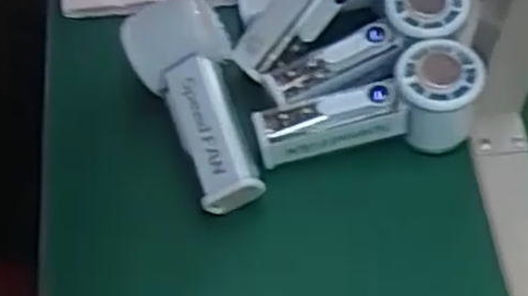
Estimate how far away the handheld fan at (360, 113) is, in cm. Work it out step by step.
Edge pixels: (263, 166), (485, 71)
True size ≈ 16.4 cm
Size in the image = √((485 - 263)² + (166 - 71)²) = 241 px
Focal length ≈ 800 px
Distance from the camera = focal length · true size / size in the image = 800 · 16.4 / 241 = 54.4 cm
